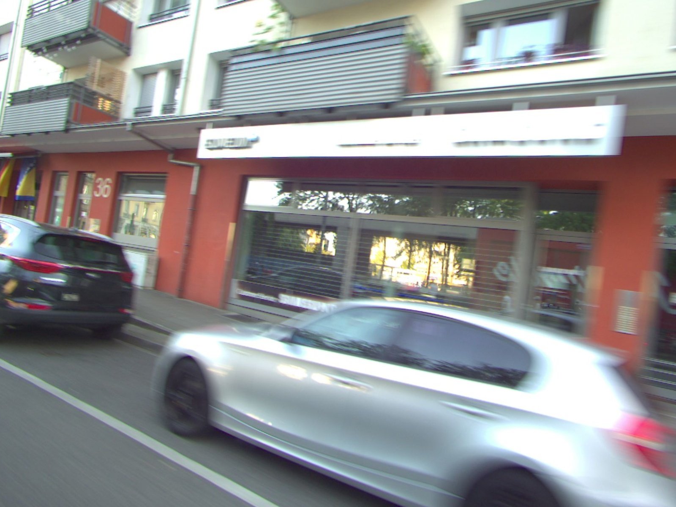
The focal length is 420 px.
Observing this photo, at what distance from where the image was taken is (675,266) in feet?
59.2

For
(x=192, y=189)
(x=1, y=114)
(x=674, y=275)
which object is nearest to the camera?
(x=192, y=189)

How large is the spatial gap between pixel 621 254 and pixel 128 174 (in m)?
12.5

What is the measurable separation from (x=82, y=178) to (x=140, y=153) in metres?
3.40

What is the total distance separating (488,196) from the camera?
26.7ft

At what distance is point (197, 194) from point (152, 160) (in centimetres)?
220

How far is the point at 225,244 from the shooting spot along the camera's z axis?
394 inches

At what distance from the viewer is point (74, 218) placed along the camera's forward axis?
46.0 ft

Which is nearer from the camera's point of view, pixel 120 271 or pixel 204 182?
pixel 120 271

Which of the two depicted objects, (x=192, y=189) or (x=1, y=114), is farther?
(x=1, y=114)

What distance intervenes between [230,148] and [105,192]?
21.9 ft

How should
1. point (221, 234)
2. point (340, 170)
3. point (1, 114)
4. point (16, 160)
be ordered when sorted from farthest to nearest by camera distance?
point (1, 114) → point (16, 160) → point (221, 234) → point (340, 170)

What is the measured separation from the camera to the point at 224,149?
8.58 m

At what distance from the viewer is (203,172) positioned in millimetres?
10722

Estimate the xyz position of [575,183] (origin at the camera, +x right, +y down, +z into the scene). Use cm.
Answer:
(372, -105, 640)

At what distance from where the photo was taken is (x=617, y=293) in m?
5.83

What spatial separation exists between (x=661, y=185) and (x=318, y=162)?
19.4ft

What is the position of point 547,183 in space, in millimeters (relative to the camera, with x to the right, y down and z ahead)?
(3394, -1079, 6656)

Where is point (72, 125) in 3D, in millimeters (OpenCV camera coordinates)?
(-7300, -3385, 11893)

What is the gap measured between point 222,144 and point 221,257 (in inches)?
106

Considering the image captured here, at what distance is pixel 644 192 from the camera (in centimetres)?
578

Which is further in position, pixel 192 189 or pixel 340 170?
pixel 192 189

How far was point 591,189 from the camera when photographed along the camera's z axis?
6544 mm
